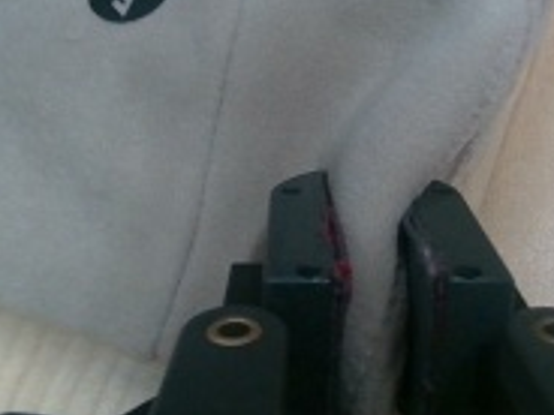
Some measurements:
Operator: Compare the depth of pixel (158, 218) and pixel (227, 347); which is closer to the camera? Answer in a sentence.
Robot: Checking pixel (158, 218) against pixel (227, 347), the one with less depth is pixel (227, 347).
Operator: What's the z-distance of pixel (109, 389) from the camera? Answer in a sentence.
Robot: The range from the camera to pixel (109, 389) is 4 inches.
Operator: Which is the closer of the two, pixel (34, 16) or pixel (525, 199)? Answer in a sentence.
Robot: In the depth comparison of pixel (34, 16) and pixel (525, 199), the closer one is pixel (525, 199).
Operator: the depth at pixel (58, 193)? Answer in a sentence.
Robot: From the viewpoint of this photo, pixel (58, 193) is 5 inches away.
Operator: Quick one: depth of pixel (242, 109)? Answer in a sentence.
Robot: Relative to the camera, pixel (242, 109) sits at a depth of 5 inches.
